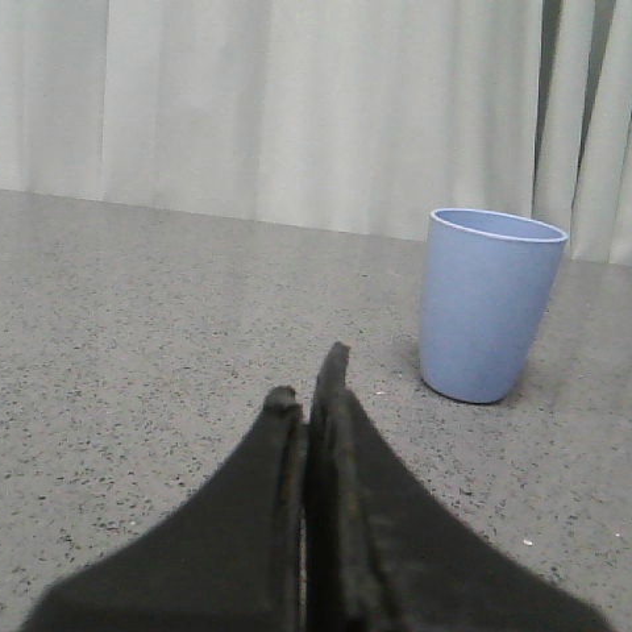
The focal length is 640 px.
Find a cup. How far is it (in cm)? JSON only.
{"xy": [491, 262], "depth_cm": 34.8}
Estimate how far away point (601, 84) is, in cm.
75.8
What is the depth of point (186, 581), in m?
0.060
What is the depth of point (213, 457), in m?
0.297
